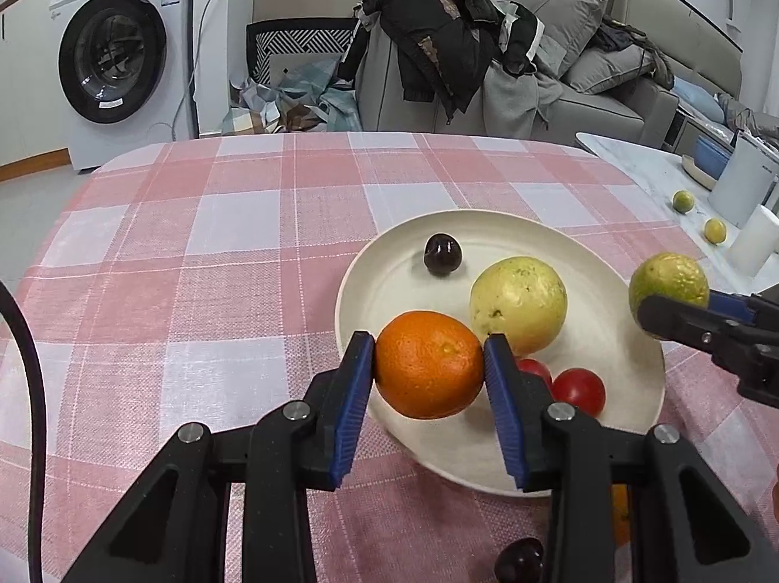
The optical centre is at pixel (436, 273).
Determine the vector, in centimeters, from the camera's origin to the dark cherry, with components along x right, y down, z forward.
(0.9, 0.3, 22.7)
